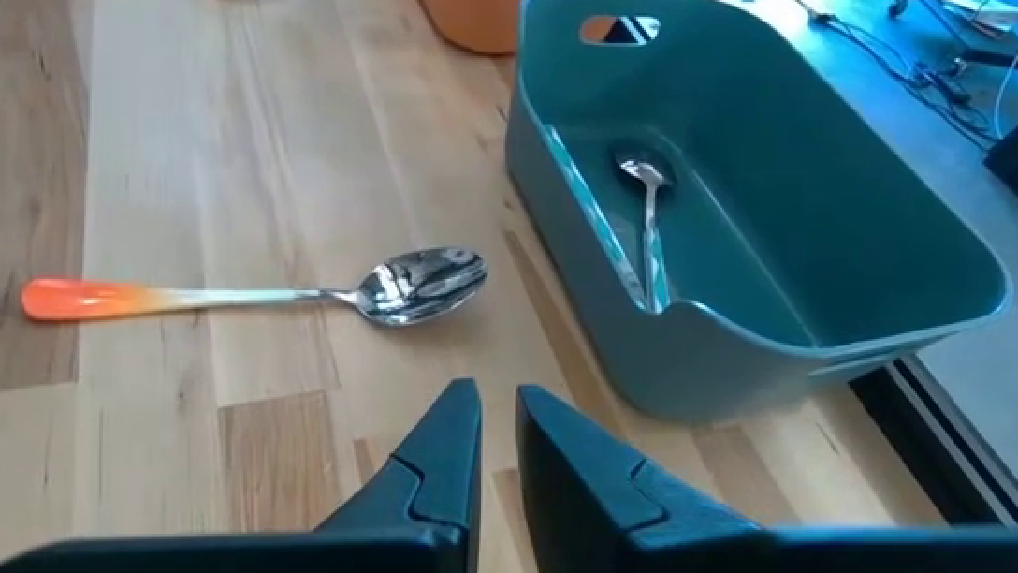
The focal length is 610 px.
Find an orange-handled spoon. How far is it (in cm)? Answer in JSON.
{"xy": [259, 293], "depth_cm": 24.2}
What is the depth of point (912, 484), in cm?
25.6
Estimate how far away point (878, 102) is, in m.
2.352
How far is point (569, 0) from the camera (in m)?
0.284
